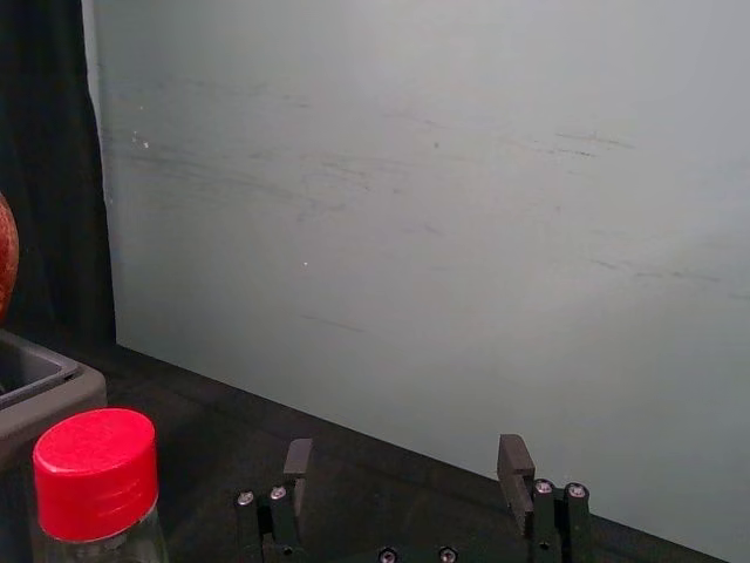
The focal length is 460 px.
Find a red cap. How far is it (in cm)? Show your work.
Location: (95, 460)
Opposite edges: (90, 412), (102, 537)
Span in the image = √((102 - 90)² + (537 - 412)²) = 126 px
Actual span ≈ 3.4 cm
Depth = focal length × actual span / span in the image = 460 × 3.4 / 126 = 12.4 cm
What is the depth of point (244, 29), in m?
0.667
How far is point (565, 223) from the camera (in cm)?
58.6
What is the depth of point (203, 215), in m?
0.784
